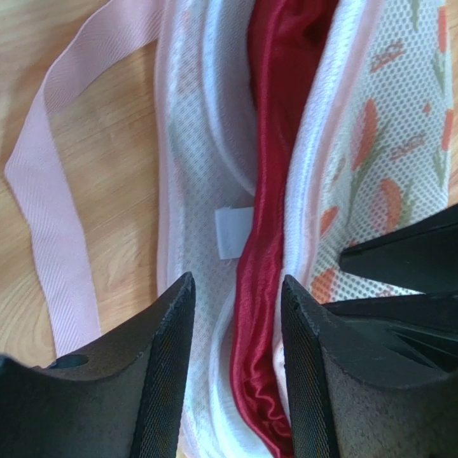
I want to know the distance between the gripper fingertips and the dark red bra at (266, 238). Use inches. 1.2 in.
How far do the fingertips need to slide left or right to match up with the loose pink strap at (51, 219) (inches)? 2.8 in left.
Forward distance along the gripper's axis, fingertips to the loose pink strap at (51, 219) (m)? 0.024 m.
